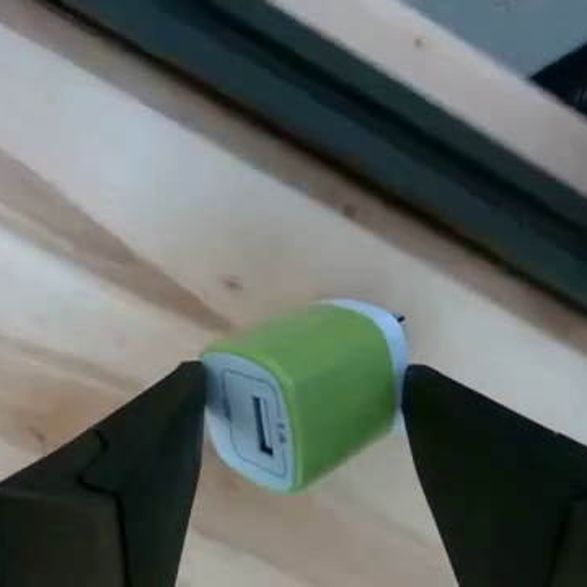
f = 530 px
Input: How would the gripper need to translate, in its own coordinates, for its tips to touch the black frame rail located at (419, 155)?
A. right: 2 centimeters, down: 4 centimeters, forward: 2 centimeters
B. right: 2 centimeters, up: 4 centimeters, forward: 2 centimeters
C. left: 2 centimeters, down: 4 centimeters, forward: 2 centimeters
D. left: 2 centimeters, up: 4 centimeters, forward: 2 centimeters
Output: B
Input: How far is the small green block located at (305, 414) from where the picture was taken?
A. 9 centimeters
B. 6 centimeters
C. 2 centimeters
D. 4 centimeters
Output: A
